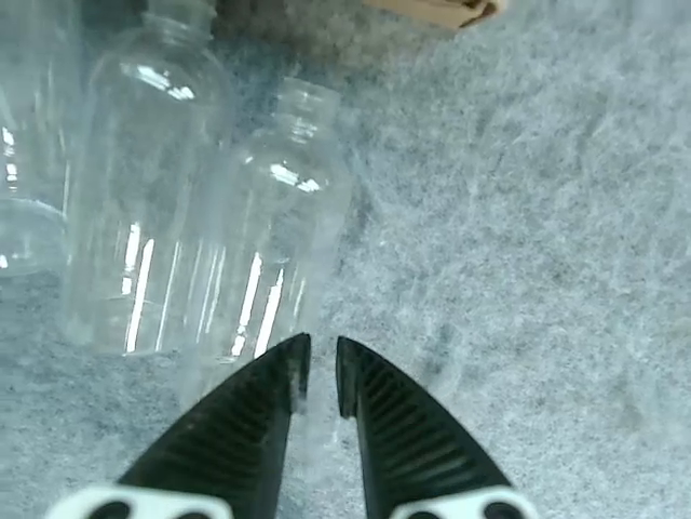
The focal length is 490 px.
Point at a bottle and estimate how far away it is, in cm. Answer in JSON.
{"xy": [154, 124], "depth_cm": 16.6}
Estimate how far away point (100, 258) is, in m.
0.180
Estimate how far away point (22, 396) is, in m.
0.199
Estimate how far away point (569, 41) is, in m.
0.158
